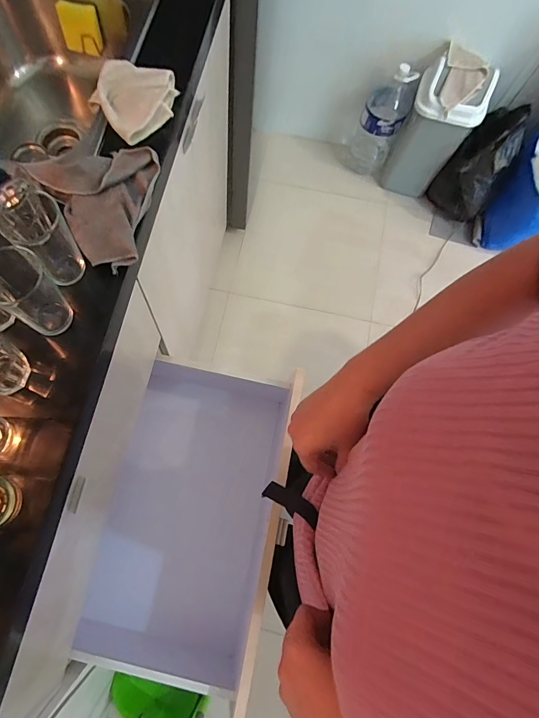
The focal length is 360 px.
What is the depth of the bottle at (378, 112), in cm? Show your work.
Edge pixels: (409, 64), (354, 172)
Physical size ~ 46.5 cm
Size in pixels = sqrt((409 - 354)**2 + (172 - 64)**2) = 121 px
Depth = focal length * physical size / size in pixels = 360 * 46.5 / 121 = 138.3 cm
